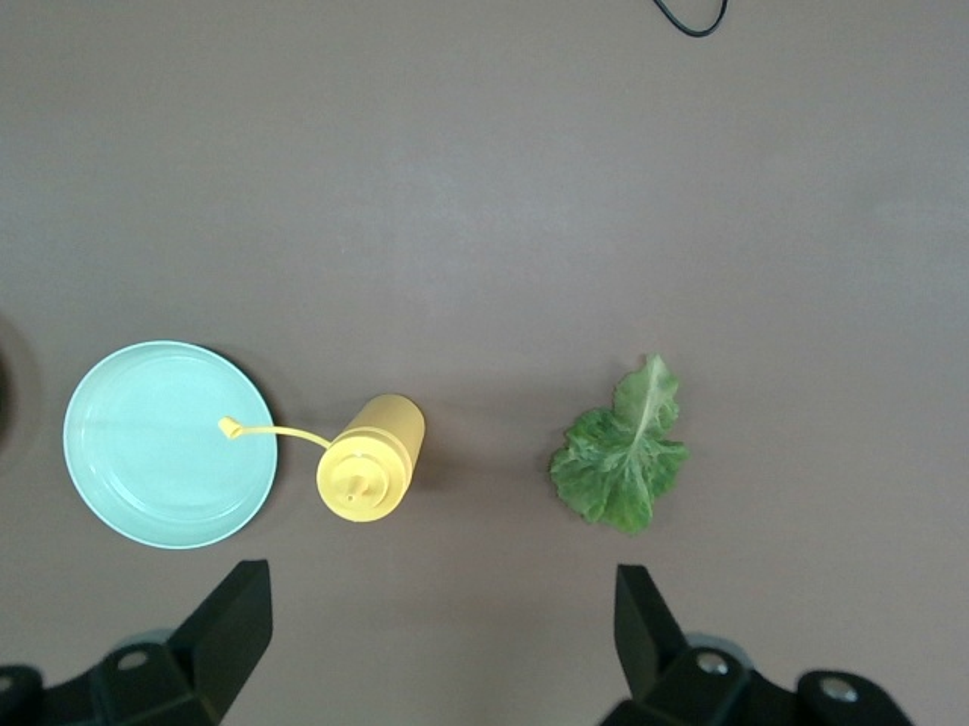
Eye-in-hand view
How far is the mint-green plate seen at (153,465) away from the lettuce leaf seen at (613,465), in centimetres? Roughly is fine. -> About 44 centimetres apart.
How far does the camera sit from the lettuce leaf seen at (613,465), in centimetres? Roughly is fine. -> It's 55 centimetres away.
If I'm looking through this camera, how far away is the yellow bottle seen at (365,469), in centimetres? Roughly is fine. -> 40 centimetres from the camera.
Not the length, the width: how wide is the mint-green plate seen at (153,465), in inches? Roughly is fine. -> Somewhere near 8 inches.
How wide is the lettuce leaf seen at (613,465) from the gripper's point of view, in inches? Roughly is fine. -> That'd be about 4 inches.
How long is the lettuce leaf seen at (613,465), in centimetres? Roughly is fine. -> Best guess, 16 centimetres.
